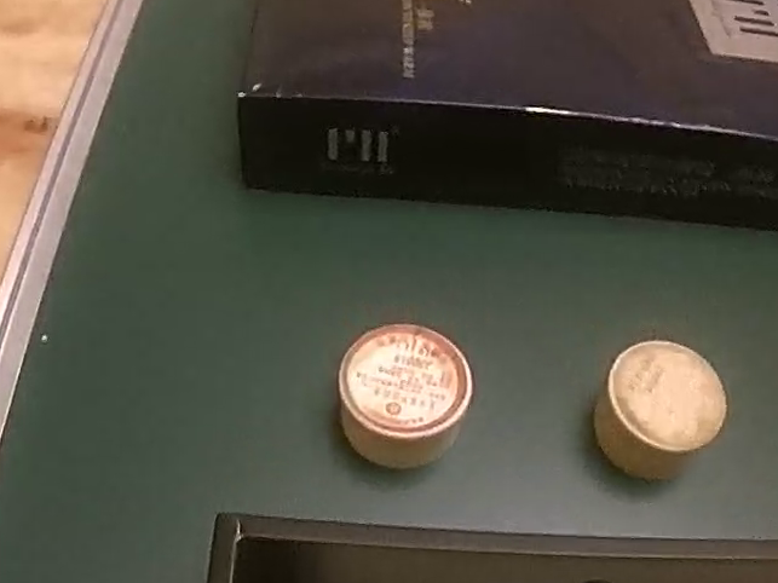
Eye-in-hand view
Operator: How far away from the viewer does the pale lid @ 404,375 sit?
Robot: 28.6 centimeters from the camera.
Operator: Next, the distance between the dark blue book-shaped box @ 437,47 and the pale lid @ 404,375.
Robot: Best guess: 13.8 centimeters.
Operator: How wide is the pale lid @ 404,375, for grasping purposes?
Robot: I'd put it at 4.2 centimeters.
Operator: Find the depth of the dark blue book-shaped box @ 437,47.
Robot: About 33.4 centimeters from the camera.
